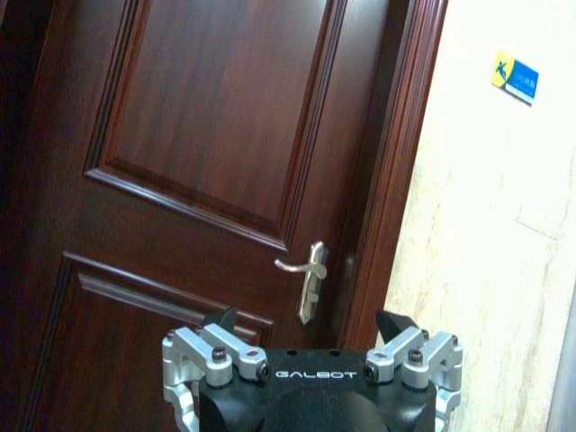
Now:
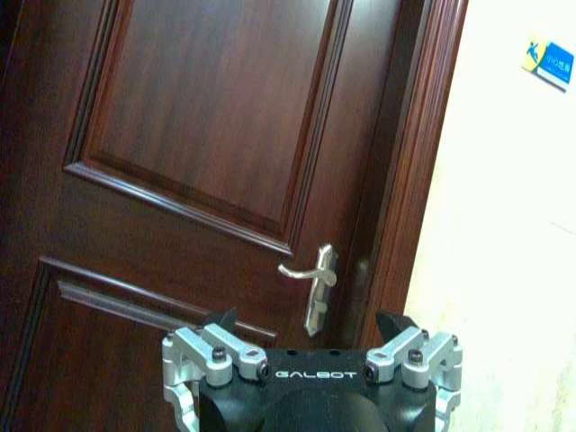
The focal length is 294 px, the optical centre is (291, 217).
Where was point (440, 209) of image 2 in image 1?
[419, 208]
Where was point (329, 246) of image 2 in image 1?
[321, 242]
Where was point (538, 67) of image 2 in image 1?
[506, 84]
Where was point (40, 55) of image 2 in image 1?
[64, 73]
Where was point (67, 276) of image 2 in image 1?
[87, 270]
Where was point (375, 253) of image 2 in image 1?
[360, 249]
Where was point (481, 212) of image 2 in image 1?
[456, 211]
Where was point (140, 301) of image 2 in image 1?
[152, 292]
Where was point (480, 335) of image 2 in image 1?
[455, 321]
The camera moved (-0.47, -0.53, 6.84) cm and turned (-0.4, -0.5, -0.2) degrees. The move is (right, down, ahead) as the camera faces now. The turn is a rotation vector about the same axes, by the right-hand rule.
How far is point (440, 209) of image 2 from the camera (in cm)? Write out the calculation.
Same point in image 1: (419, 208)
Lens distortion: small
Without the rotation = (419, 208) rotated by (0.4, 0.5, 0.2) degrees = (422, 206)
Disparity in x = 422 − 440 = -18 px
Pixels from centre = 422 − 291 = 131 px
Depth = (focal length × move right − pixels from centre × move ahead) / disparity = (294 × (-0.47) − 131 × 6.84) / (-18) = (-138.18 − 896.04) / (-18) = -1034.22 / (-18) = 57.5 cm
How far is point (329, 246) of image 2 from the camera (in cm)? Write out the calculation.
Same point in image 1: (321, 242)
Lens distortion: small, but non-square pixels can throw off triangulation
Estimated depth ≈ 62.2 cm
